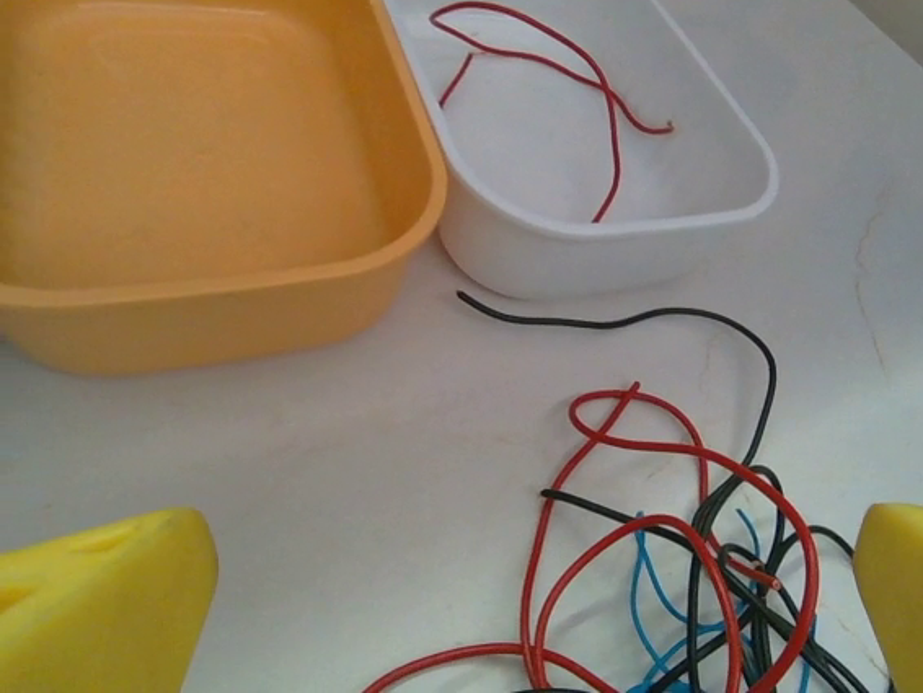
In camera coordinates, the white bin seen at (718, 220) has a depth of twenty-seven centimetres.
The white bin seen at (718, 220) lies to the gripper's right.
